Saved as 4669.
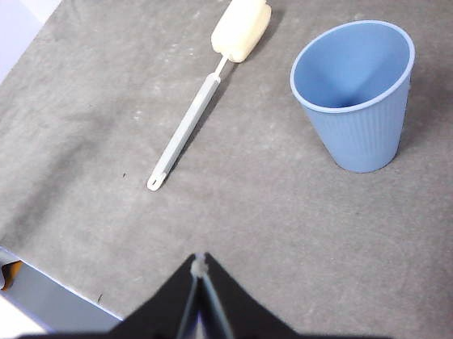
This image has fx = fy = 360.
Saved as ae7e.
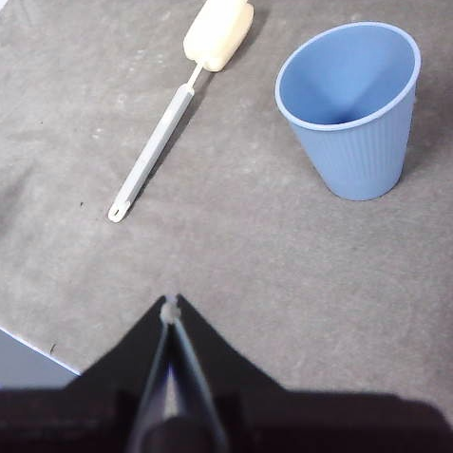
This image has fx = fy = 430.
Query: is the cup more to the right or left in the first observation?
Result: right
